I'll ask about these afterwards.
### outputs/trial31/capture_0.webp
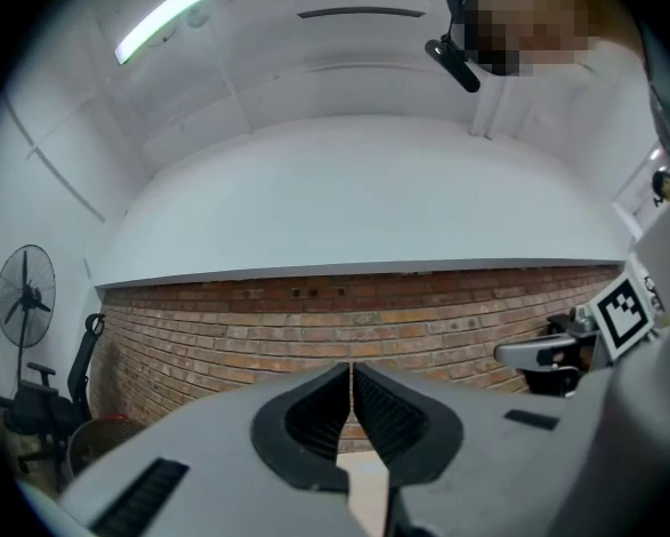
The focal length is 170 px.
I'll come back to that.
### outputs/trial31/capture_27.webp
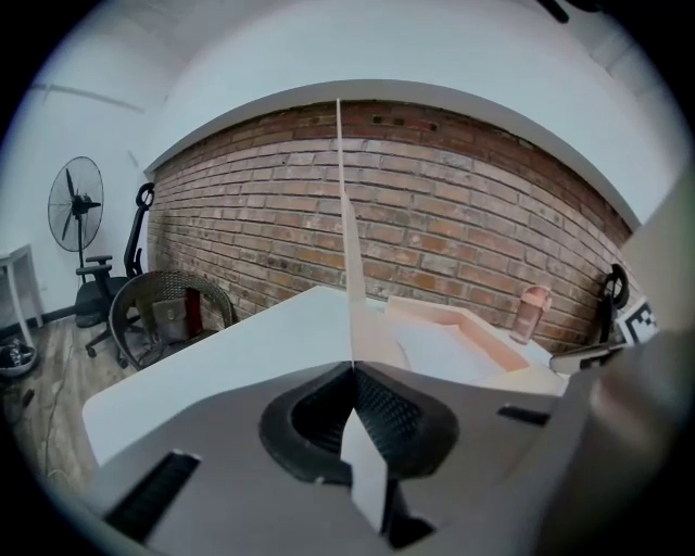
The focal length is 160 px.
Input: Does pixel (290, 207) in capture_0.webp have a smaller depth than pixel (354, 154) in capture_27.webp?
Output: No
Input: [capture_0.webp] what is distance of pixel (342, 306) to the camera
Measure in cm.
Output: Roughly 66.8 centimetres
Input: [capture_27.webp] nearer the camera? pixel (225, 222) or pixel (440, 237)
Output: Pixel (440, 237)
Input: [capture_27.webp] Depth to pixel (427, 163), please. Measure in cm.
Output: Roughly 42.5 centimetres
